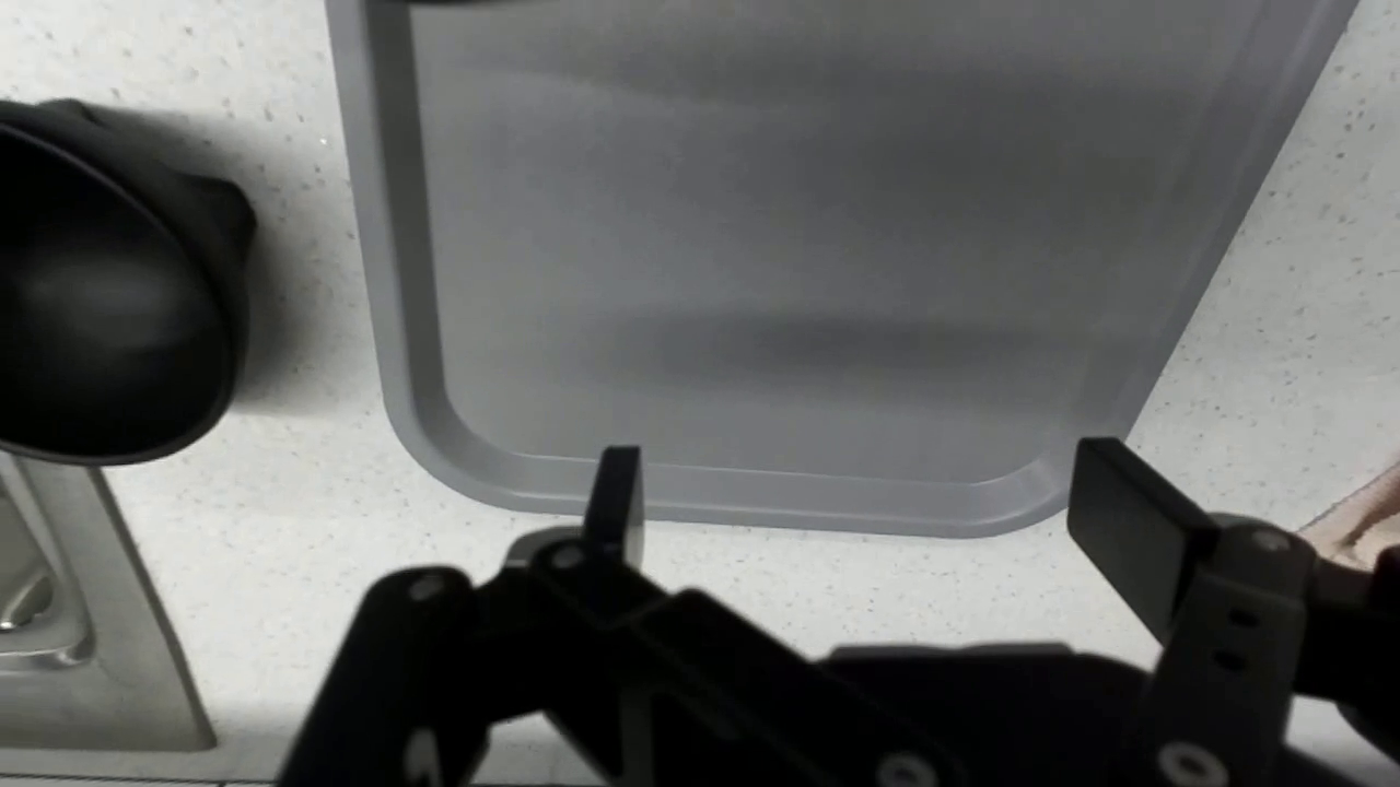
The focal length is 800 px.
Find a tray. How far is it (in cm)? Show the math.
Position in the image: (766, 220)
Opposite edges: (365, 268), (1215, 268)
Apparent span = 1215 − 365 = 850 px
Real span ≈ 30.8 cm
Depth = focal length × real span ÷ apparent span = 800 × 30.8 ÷ 850 = 29.0 cm
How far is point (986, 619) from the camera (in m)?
0.430
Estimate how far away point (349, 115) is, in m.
0.254
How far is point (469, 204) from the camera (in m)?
0.285
